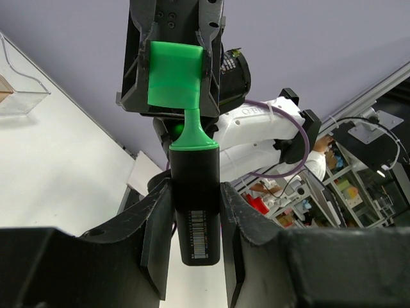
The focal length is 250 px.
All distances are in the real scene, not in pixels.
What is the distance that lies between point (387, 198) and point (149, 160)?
471.2 centimetres

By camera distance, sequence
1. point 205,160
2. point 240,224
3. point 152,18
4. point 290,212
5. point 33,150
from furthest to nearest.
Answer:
point 290,212 > point 33,150 > point 152,18 > point 205,160 > point 240,224

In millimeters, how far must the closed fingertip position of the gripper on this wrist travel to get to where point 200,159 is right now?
23

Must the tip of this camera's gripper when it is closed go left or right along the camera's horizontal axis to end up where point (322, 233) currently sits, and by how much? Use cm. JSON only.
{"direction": "right", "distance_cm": 2.2}

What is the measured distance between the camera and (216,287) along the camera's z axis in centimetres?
65.5

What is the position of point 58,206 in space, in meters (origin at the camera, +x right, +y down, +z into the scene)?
(-0.237, 0.079, 0.397)

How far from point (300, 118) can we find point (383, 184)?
182.55 inches

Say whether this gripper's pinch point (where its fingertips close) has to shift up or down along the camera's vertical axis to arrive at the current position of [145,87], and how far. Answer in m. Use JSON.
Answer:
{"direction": "up", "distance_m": 0.056}

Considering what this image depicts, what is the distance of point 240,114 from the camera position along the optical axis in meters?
0.38

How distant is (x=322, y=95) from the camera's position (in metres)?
0.72

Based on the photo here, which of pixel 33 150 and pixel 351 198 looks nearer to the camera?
pixel 33 150

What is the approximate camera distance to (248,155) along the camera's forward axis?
0.47 metres

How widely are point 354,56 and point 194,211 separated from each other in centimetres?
74.4

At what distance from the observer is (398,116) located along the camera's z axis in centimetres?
70.6

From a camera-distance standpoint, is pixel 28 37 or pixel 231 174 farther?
pixel 28 37

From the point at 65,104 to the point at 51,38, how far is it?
0.17 metres

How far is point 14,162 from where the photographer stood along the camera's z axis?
381mm

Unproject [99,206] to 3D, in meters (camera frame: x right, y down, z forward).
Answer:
(-0.205, 0.092, 0.474)

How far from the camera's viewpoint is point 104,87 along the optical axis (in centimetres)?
67.3

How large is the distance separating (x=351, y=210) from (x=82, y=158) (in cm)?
471.8

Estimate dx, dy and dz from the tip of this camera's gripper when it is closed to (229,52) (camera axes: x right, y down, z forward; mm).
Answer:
(32, -138, 140)

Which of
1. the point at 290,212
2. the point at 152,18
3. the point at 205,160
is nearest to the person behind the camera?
the point at 205,160

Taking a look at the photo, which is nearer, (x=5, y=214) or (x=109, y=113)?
(x=5, y=214)

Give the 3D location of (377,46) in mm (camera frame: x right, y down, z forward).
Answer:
(460, -300, 671)

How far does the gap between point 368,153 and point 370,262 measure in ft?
2.66

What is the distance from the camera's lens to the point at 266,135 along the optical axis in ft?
1.38

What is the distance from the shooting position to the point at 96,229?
3.01 inches
